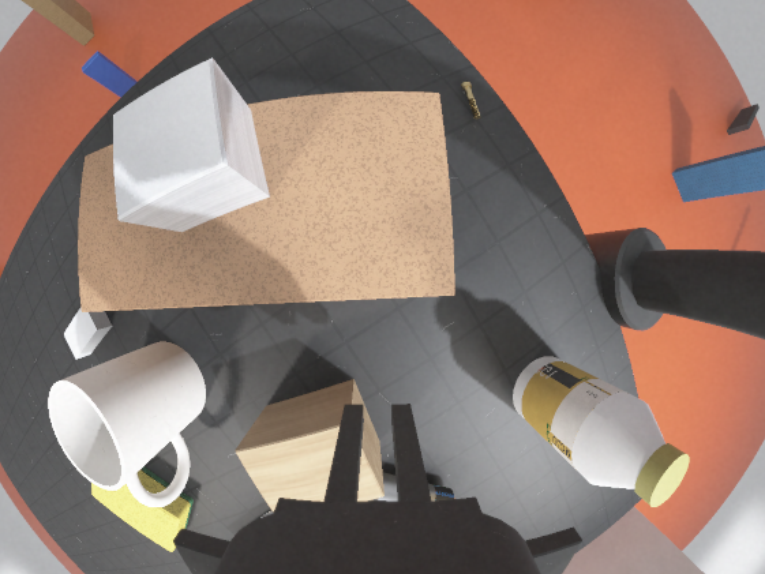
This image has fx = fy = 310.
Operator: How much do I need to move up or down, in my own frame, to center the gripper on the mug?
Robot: down: 1.0 centimetres
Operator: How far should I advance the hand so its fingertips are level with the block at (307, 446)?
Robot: roughly 0.5 centimetres
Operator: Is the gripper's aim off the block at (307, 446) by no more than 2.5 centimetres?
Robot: nope
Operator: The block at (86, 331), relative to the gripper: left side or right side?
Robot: left
